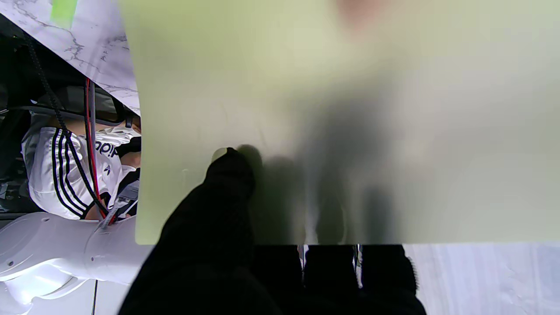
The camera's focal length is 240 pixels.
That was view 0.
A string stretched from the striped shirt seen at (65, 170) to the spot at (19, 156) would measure 17 centimetres.
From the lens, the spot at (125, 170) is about 135 centimetres away.
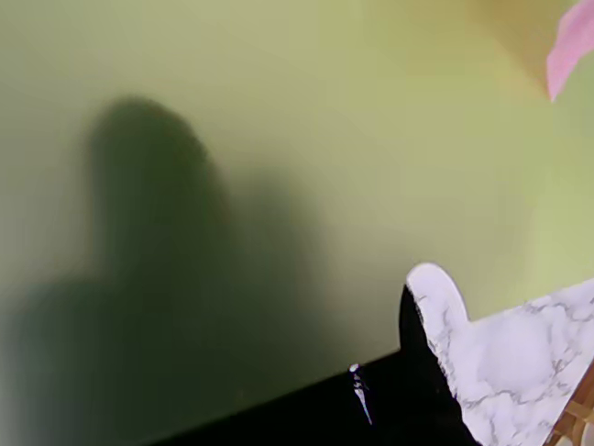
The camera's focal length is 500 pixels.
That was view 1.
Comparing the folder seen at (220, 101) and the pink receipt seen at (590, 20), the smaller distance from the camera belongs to the folder.
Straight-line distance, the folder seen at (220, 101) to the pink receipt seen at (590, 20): 25 centimetres.
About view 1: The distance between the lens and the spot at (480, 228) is 26 centimetres.
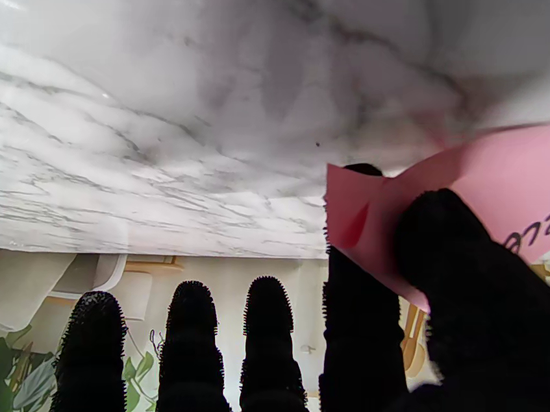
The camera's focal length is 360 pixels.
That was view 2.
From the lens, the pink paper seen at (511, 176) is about 11 centimetres away.
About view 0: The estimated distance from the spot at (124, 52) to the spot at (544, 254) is 75 centimetres.
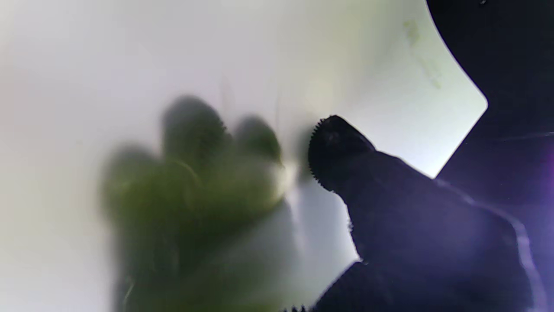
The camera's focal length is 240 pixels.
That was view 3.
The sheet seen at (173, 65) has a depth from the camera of 7 centimetres.
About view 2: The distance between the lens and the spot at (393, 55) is 7 centimetres.
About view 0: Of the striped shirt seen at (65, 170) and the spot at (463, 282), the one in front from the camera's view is the spot at (463, 282).
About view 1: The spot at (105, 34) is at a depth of 13 centimetres.
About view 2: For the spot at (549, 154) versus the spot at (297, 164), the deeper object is the spot at (297, 164).
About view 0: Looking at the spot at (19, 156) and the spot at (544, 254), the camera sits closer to the spot at (544, 254).
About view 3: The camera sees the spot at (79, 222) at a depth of 7 centimetres.
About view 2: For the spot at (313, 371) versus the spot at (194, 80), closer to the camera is the spot at (194, 80).
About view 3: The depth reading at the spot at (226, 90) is 8 centimetres.
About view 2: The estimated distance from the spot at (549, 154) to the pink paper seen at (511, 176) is 1 centimetre.
